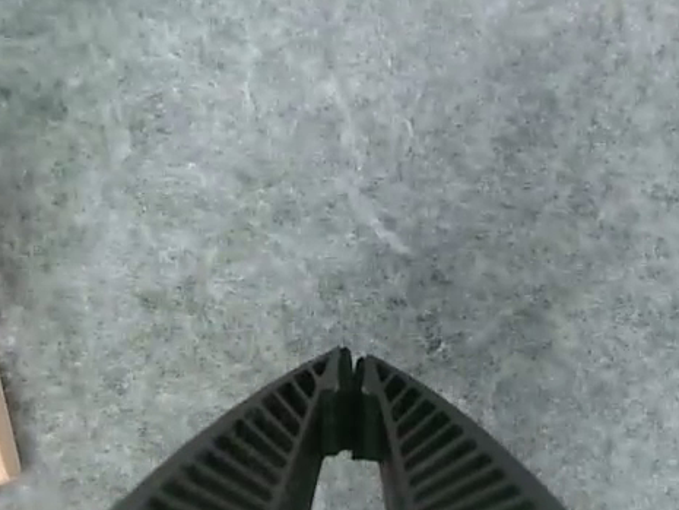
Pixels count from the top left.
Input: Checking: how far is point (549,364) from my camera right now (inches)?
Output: That's 7.8 in.
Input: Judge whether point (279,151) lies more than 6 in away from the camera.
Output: yes
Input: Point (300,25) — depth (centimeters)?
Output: It's 22.3 cm away.
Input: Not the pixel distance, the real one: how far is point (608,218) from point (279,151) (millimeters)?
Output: The distance is about 107 mm.
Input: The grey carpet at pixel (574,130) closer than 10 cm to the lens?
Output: no
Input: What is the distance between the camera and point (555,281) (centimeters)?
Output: Depth: 20.4 cm.
